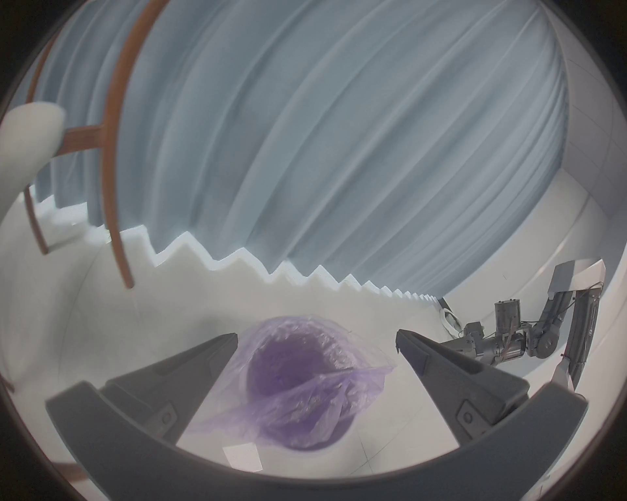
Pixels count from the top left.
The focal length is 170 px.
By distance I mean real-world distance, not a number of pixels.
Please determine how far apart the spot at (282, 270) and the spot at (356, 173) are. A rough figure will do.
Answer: 48 cm
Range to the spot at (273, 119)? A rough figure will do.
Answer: 30 cm
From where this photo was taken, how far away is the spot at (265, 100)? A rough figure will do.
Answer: 28 cm
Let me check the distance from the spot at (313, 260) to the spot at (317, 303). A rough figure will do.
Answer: 19 cm
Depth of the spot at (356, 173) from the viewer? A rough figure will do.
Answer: 51 cm
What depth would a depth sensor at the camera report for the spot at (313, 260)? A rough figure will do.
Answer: 67 cm
